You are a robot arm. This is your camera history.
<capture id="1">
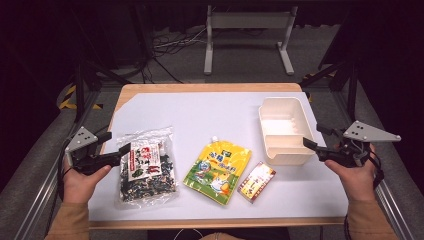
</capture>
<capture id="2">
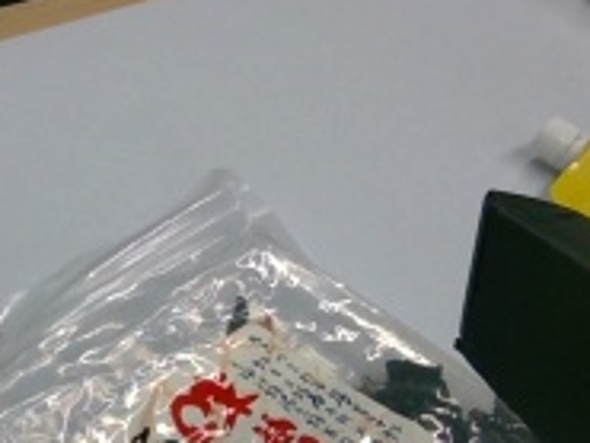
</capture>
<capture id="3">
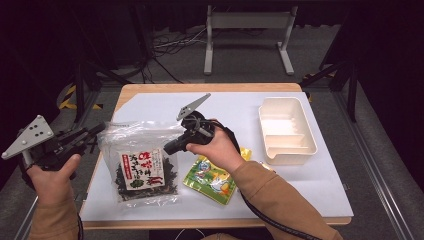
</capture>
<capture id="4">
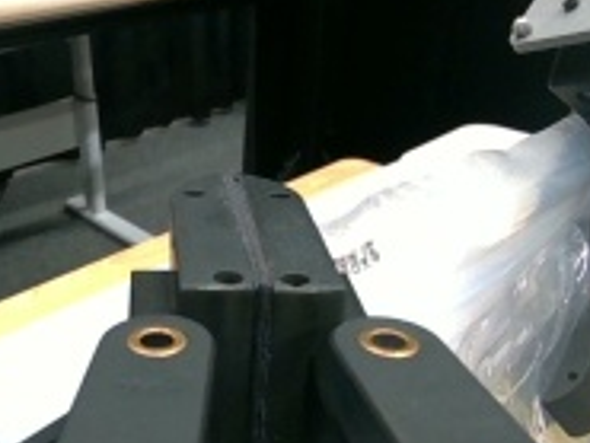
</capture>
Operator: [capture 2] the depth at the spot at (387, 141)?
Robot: About 37.7 cm from the camera.
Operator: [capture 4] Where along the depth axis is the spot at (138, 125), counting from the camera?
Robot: It's 278.2 cm away.
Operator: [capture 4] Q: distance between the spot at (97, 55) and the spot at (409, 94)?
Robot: Best guess: 139.9 cm.
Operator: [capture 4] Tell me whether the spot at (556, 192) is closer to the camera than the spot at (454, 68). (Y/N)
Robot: Y
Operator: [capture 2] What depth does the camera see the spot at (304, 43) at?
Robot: I'd estimate 44.0 cm.
